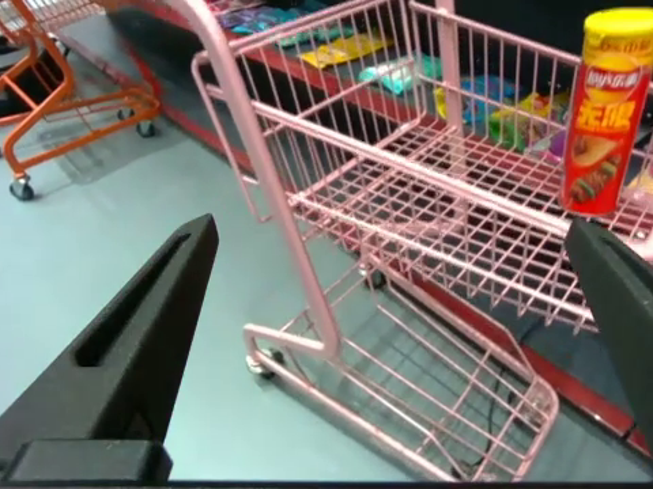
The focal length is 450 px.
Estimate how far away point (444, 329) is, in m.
1.079
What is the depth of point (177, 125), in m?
1.936
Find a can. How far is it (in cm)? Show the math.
Pixel: (623, 29)
Edges: (573, 98), (640, 117)
Size in the image = sqrt((640 - 573)^2 + (117 - 98)^2) = 70 px
Physical size: about 6.6 cm
Distance = focal length * physical size / size in the image = 450 * 6.6 / 70 = 42.4 cm
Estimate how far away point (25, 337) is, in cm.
119.8
